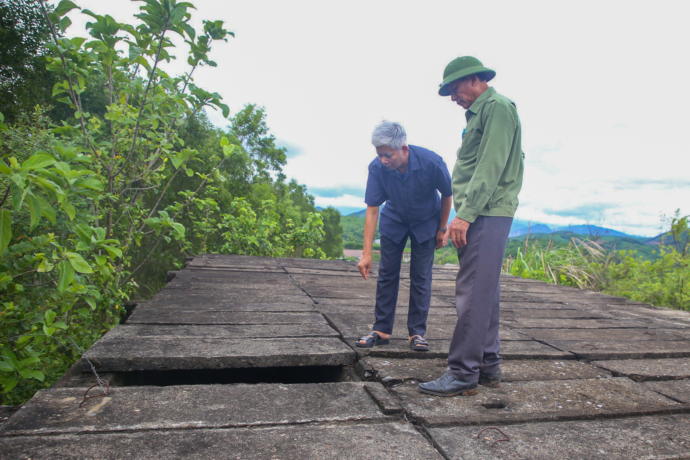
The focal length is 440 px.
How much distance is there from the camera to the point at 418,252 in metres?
2.85

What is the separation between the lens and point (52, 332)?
223 cm

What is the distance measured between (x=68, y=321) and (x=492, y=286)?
308 cm

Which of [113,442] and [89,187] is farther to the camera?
[89,187]

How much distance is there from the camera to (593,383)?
2311mm

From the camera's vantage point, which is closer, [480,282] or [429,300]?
[480,282]

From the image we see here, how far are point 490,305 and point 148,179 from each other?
3.46 meters

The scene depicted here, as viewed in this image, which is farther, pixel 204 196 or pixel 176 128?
pixel 204 196

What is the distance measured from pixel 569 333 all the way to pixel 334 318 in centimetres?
187

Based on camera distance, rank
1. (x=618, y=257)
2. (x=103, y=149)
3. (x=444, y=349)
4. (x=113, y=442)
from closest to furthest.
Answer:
(x=113, y=442) → (x=444, y=349) → (x=103, y=149) → (x=618, y=257)

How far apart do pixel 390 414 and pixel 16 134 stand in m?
2.99

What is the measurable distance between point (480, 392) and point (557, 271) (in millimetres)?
7735

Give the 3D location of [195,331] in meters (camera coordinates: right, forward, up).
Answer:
(-0.95, 2.77, -0.65)

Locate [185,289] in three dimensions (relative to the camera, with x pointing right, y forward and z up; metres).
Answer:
(-1.54, 4.21, -0.57)

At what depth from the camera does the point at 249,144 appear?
106 feet

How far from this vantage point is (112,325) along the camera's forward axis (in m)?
4.06

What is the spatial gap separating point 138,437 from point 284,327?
153 centimetres

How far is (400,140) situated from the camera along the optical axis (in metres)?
2.62

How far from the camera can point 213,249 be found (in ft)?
28.3

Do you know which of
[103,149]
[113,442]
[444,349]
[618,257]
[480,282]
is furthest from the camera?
[618,257]

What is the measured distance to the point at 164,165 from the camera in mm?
4074

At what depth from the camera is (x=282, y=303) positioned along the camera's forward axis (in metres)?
3.86

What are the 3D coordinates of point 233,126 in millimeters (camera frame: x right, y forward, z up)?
(-7816, 30719, 7313)
